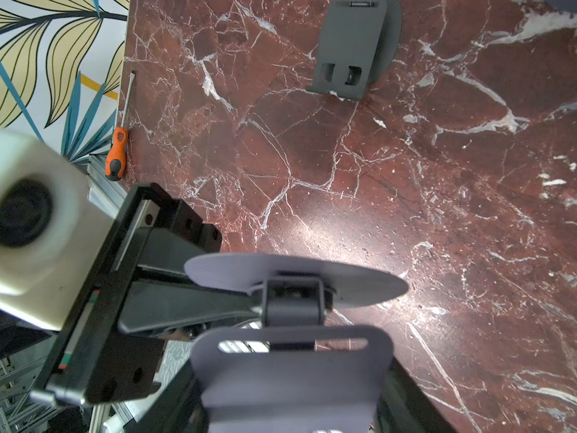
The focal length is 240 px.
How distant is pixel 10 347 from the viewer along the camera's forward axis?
0.16m

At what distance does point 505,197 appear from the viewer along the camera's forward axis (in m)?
0.20

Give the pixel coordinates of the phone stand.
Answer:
(289, 369)

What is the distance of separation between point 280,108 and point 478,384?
0.34 m

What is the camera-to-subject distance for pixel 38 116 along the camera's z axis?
0.46 metres

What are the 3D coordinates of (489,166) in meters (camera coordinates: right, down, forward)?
(0.173, -0.040, 0.207)

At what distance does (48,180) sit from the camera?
0.07 metres

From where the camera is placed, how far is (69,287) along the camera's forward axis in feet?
0.35

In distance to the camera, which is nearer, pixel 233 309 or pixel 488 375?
pixel 233 309

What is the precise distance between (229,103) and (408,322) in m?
0.34

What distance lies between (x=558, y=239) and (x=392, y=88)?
181mm

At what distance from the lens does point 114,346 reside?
0.349 feet

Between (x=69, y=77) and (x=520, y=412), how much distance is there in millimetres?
791

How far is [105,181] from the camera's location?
1.769 ft

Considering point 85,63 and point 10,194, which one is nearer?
point 10,194

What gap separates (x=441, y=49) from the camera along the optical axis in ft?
0.69

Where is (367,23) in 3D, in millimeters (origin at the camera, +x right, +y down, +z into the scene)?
(72, -164, 219)

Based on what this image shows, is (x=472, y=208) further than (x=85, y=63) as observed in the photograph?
No
